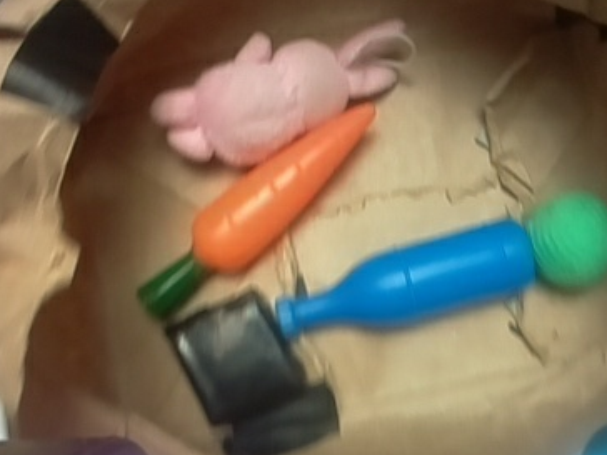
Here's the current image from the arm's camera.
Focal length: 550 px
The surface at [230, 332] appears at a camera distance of 0.233 m.
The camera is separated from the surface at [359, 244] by 0.261 m.
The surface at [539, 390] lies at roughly 0.239 m from the camera.
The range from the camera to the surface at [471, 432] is 0.236 m.
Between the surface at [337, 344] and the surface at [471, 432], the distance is 0.073 m.
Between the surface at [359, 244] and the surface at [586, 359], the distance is 0.119 m.
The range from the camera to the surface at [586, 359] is 0.239 m.
